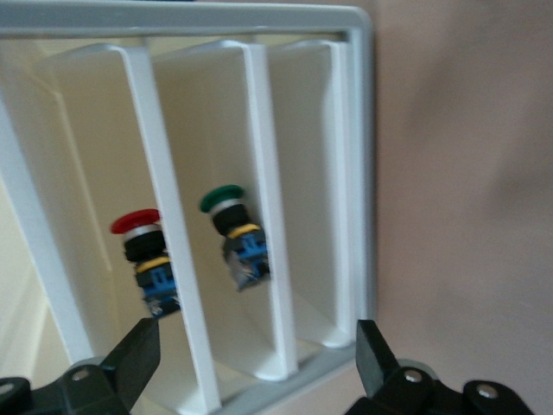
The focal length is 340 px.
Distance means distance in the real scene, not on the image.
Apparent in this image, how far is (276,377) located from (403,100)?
231 mm

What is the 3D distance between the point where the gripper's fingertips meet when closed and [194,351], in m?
0.072

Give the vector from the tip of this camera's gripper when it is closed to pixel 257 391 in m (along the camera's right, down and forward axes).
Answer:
(-0.007, 0.081, 0.100)

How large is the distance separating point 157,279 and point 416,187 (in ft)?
0.613

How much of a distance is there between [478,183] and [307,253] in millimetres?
179

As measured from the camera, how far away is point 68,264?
179 mm

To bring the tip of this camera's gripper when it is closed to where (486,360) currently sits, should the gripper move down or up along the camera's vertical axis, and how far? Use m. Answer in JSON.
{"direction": "down", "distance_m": 0.032}

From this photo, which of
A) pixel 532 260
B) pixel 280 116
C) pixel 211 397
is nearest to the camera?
pixel 532 260

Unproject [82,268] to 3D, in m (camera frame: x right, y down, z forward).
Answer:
(-0.134, 0.039, 0.227)

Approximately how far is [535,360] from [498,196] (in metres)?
0.093

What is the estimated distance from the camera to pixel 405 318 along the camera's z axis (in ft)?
0.875

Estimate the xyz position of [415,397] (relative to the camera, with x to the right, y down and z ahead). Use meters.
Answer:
(0.040, 0.054, 0.097)

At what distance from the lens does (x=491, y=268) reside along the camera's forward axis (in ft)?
0.636

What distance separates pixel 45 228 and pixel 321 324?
25.1cm

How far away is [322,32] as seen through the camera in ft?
0.715

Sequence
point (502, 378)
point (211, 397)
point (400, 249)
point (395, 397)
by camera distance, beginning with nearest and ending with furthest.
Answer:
1. point (395, 397)
2. point (502, 378)
3. point (211, 397)
4. point (400, 249)

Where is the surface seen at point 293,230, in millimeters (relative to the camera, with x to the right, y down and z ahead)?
(14, 19, 341)

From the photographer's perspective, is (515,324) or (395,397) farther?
(515,324)

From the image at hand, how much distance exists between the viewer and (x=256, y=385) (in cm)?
27.0

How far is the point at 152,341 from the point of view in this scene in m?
0.145

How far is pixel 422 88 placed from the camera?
8.19 inches

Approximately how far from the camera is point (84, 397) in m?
0.097

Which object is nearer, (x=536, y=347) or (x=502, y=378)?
(x=536, y=347)

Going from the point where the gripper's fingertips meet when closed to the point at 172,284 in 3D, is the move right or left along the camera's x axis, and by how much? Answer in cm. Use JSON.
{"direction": "left", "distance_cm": 6.2}

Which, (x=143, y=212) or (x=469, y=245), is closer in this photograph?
(x=469, y=245)

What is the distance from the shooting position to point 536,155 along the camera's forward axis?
0.528 feet

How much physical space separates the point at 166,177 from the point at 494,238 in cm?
18.7
